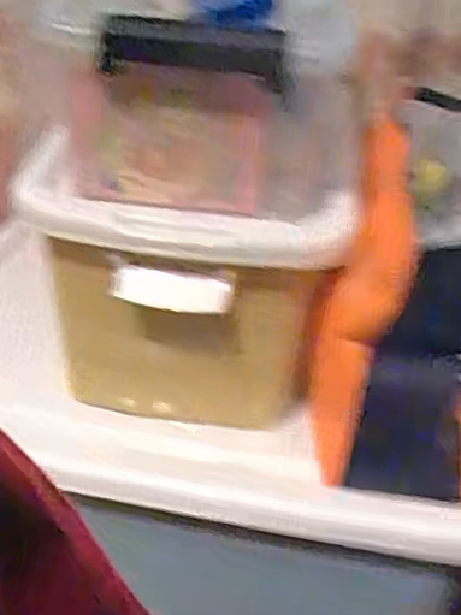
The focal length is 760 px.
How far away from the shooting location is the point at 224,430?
0.727m

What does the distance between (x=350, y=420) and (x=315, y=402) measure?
0.118 feet

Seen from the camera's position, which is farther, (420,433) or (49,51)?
(420,433)

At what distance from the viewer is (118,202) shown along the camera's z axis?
608 millimetres

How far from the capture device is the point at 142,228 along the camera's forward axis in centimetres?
58.3

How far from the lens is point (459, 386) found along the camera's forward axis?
2.005 feet

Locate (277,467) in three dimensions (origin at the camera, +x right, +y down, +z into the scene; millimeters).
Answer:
(43, 146, 685)

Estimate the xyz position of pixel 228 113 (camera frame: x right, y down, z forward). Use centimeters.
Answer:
(-0.2, -13.9, 55.5)

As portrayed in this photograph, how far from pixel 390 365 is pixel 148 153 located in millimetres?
258

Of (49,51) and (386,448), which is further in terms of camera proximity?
(386,448)

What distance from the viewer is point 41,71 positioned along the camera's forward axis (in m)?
0.579

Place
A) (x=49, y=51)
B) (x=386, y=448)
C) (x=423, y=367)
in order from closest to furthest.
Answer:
(x=49, y=51) → (x=423, y=367) → (x=386, y=448)

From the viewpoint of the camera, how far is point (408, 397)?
642mm

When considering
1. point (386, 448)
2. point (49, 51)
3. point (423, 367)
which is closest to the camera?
point (49, 51)

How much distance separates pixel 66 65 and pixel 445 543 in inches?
18.61

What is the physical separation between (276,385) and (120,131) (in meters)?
0.261

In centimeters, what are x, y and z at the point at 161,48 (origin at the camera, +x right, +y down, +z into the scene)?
(-4.6, -17.5, 52.6)

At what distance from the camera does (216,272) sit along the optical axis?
23.45 inches

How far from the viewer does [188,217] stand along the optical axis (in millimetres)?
602

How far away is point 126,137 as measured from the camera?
583mm

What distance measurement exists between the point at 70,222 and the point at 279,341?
0.200 m

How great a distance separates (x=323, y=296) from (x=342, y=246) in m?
0.042

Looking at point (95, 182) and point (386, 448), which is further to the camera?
point (386, 448)
